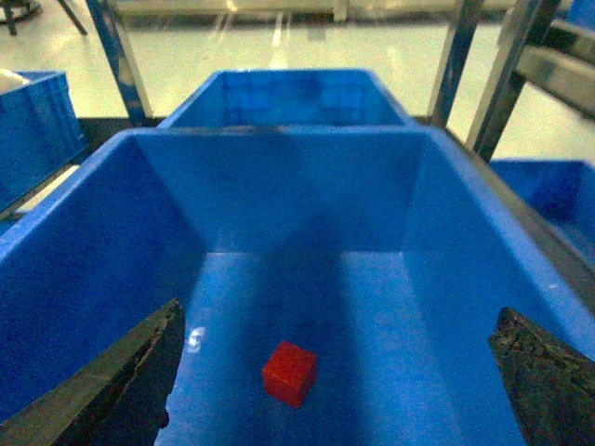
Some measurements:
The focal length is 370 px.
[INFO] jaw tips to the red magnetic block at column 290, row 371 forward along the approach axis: 0.139 metres
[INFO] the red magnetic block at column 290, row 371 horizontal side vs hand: left
